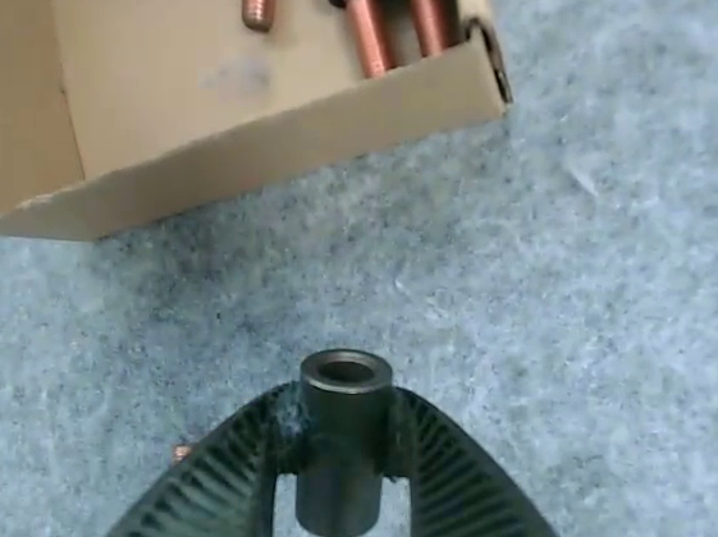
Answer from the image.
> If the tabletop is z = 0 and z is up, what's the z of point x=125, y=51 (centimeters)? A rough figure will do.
0 centimetres
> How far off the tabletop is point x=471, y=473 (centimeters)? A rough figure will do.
6 centimetres
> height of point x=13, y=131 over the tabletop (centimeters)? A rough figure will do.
3 centimetres
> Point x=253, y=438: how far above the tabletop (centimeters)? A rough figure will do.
7 centimetres
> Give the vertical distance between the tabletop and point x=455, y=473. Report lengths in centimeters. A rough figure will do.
6 centimetres
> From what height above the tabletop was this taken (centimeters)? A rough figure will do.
16 centimetres
